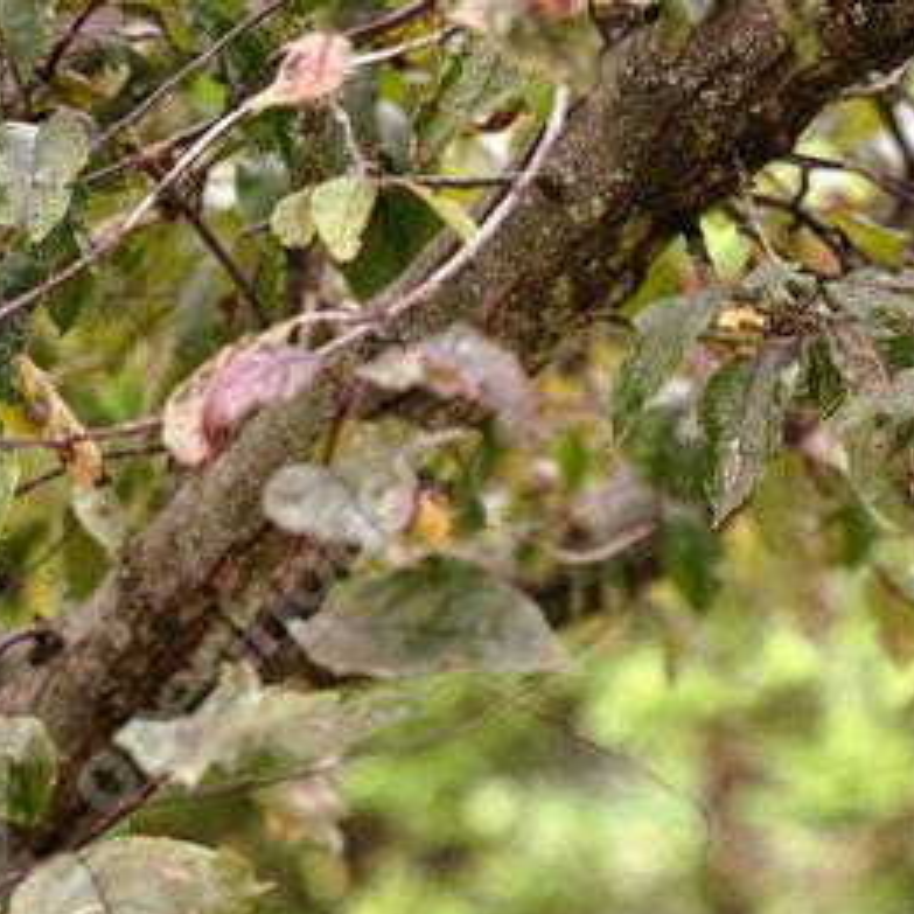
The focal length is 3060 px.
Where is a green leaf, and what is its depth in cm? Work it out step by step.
Pixel: (253, 730)
Edges: (120, 744), (397, 705)
Size in the image = sqrt((397 - 120)**2 + (744 - 705)**2) = 280 px
True size ~ 7.6 cm
Depth = focal length * true size / size in the image = 3060 * 7.6 / 280 = 83.1 cm
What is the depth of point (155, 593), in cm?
113.3
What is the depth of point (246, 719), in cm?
82.6
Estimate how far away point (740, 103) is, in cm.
102.2
